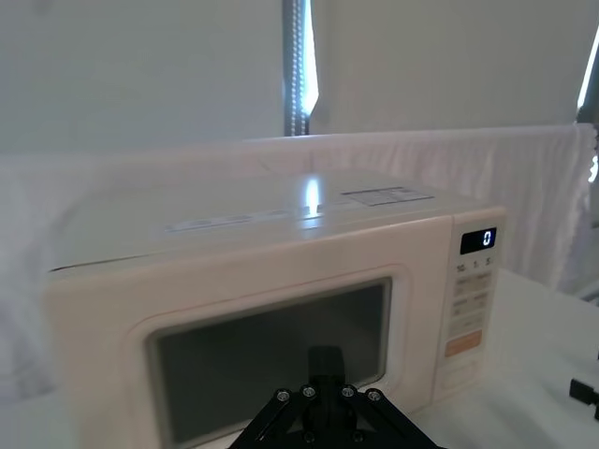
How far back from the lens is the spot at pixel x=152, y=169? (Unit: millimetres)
It's 546 millimetres away.

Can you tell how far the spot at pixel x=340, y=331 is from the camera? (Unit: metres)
I'd say 0.35 metres.

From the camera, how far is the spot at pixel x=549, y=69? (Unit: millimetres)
The depth is 1301 millimetres.

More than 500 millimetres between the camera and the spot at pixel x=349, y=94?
Yep.

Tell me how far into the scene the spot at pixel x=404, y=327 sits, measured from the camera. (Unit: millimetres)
385 millimetres or so.

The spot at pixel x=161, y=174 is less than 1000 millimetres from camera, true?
Yep.

